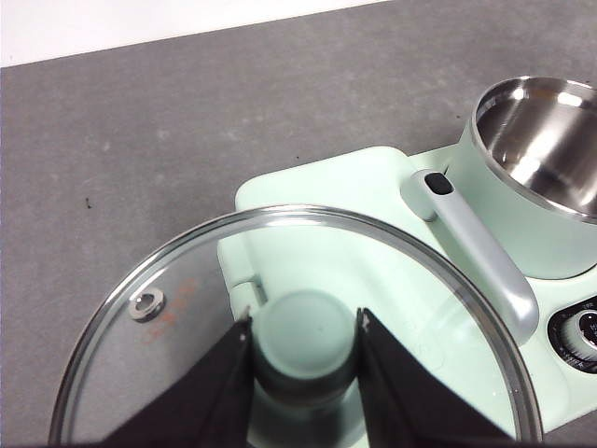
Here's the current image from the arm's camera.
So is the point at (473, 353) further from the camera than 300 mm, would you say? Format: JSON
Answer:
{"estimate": false}
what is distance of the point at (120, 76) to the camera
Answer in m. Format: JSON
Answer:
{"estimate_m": 0.575}
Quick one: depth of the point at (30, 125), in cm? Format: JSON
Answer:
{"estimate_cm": 51.3}
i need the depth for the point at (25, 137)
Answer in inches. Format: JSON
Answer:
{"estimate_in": 19.7}
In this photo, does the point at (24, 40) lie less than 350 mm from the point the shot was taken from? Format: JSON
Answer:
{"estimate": false}
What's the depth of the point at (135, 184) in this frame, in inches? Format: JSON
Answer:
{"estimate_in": 18.4}
